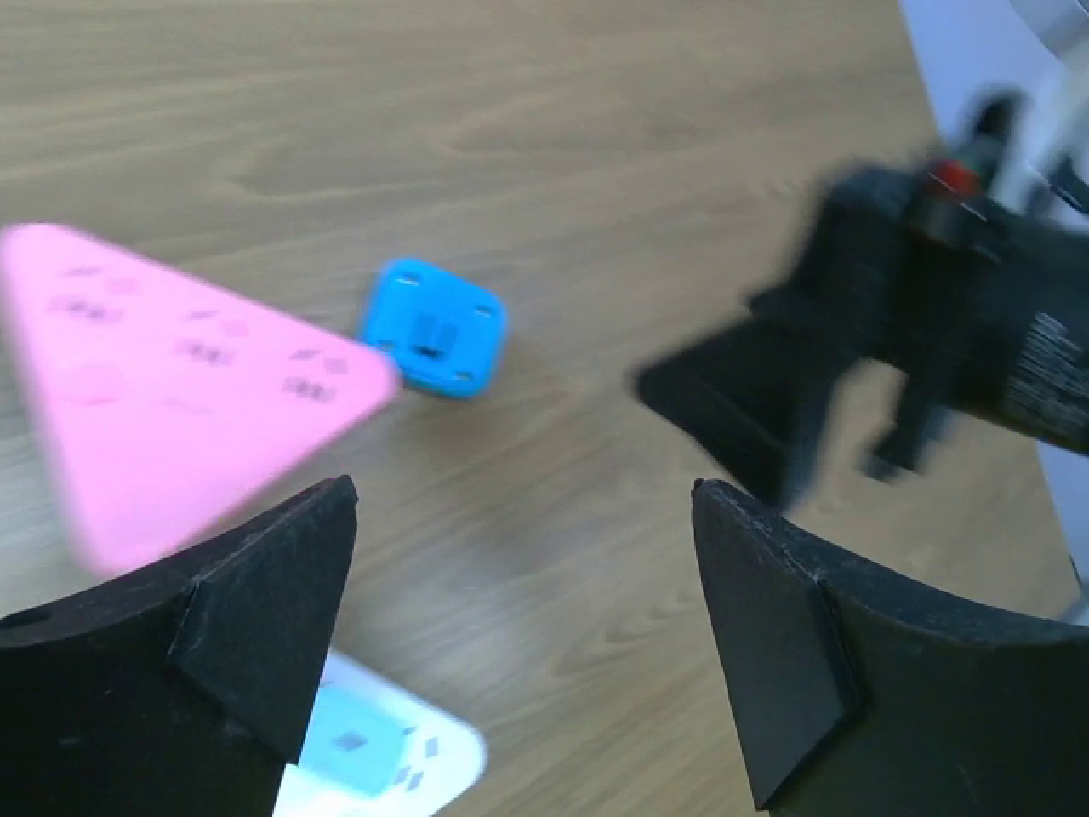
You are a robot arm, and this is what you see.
[request] After turning the printed photo 180 degrees, which side of the blue plug is the pink strip on, left or right?
Options: right | left
[reply] right
[request] After turning this image 90 degrees to the left, is the pink strip in the bottom or top half?
Options: top | bottom
[reply] bottom
